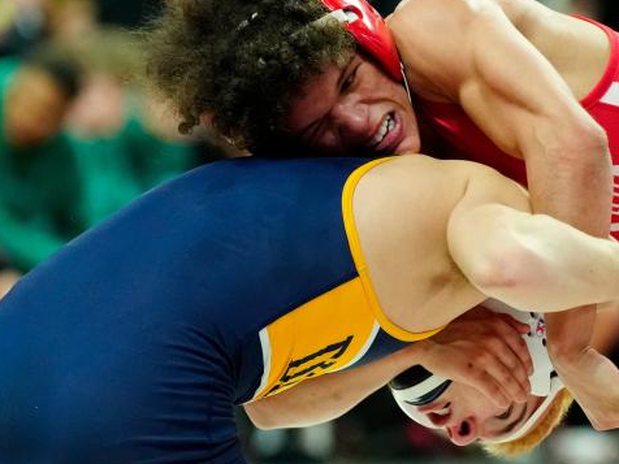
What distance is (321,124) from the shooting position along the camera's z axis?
17.2 feet

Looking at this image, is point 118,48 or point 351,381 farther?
point 118,48

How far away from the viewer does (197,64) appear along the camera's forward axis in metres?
5.19

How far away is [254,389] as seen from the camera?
15.8 feet

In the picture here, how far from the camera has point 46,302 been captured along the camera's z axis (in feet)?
15.1

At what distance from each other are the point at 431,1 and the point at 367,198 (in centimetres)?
92

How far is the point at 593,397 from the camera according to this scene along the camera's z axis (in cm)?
536

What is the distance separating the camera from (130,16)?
14.6 meters

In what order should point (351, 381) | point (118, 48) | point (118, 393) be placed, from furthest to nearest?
point (118, 48), point (351, 381), point (118, 393)

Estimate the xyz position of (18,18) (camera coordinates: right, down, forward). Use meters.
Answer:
(-1.20, -0.88, 14.20)

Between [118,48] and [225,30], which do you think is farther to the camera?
[118,48]

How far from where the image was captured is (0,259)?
1312cm

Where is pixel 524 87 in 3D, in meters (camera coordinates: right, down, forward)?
(0.33, -0.22, 5.21)

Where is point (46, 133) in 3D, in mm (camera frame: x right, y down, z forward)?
(-1041, -391, 13588)

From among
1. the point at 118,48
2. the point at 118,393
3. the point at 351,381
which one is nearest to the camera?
the point at 118,393

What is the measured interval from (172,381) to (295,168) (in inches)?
20.5

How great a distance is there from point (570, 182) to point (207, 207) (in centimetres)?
68

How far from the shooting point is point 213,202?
468 cm

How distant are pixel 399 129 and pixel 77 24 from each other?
9.03 meters

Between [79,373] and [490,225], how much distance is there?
588mm

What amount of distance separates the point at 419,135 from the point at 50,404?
4.32 ft

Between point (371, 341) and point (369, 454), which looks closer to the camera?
point (371, 341)

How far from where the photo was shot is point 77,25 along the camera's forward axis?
46.7 feet
